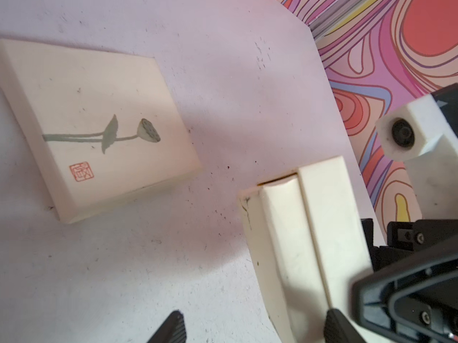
grip width for the lotus-print lift-off lid box located at (x=91, y=102):
9.1 cm.
lens-to-lotus-print lift-off lid box located at (x=91, y=102) distance:
13.8 cm.
